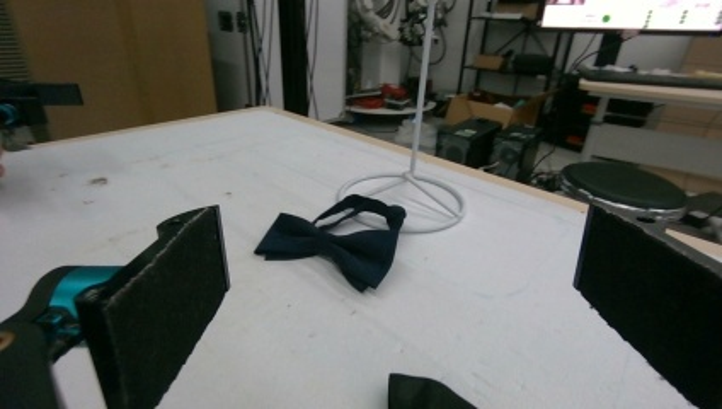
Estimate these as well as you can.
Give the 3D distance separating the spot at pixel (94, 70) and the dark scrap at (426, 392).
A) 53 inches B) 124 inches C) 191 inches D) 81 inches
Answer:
D)
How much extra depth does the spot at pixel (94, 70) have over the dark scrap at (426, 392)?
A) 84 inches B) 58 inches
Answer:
B)
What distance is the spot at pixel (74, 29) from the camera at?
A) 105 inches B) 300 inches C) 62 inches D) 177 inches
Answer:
C)
